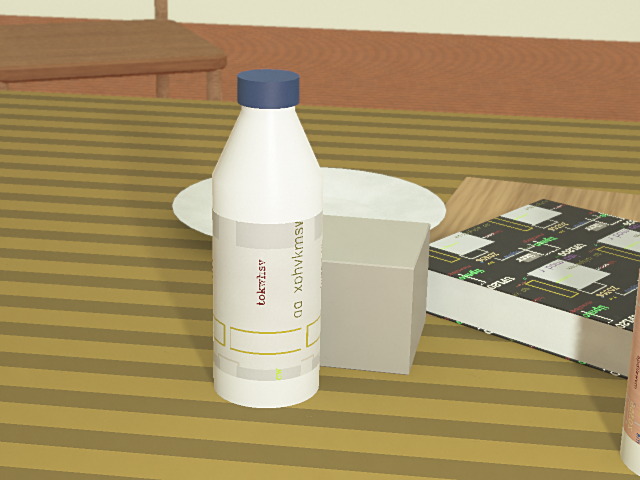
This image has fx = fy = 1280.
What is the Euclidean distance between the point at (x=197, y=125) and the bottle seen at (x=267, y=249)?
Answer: 58.9 cm
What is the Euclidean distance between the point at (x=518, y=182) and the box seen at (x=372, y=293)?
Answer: 38.5 cm
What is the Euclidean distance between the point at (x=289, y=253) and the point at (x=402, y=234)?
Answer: 11.2 cm
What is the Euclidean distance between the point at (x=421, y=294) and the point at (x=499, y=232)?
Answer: 12.2 cm
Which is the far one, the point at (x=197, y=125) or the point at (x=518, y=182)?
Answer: The point at (x=197, y=125)
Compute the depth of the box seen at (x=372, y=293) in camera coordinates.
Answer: 67.0 cm
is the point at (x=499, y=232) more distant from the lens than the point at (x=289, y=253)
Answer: Yes
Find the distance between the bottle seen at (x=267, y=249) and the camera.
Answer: 61.4 cm
